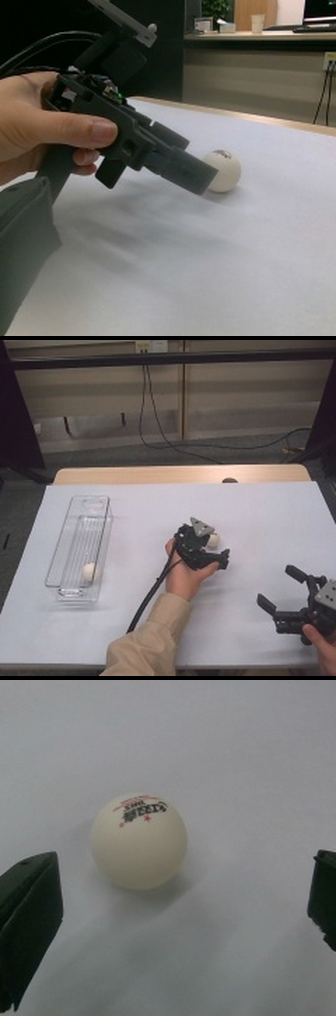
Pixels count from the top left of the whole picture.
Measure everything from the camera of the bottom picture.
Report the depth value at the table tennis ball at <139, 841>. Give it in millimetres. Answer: 108
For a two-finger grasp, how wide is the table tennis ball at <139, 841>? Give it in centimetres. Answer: 3.6
